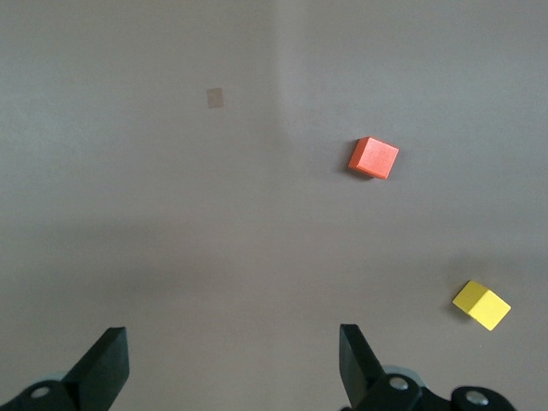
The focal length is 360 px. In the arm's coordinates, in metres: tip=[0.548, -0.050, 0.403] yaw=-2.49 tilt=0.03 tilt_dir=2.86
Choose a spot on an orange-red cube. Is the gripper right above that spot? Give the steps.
Orange-red cube: pixel (373, 157)
Where the gripper would land: (247, 206)
Gap right in the image ≈ 0.187 m
Gap up in the image ≈ 0.074 m
Image right, in the arm's axes = (cos(yaw), sin(yaw)) = (cos(-2.49), sin(-2.49)) = (-0.795, -0.606)
Image up, in the arm's axes = (-sin(yaw), cos(yaw)) = (0.606, -0.795)
Move = gap right · image right + gap up · image up = 0.187 · (-0.795, -0.606) + 0.074 · (0.606, -0.795) = (-0.104, -0.172) m
Target = tip + move = (0.548, -0.050) + (-0.104, -0.172) = (0.444, -0.222) m
Distance to move = √((-0.104)² + (-0.172)²) = 0.201 m
Lined up (within 0.02 m)? 0.201 ≥ 0.02, so no
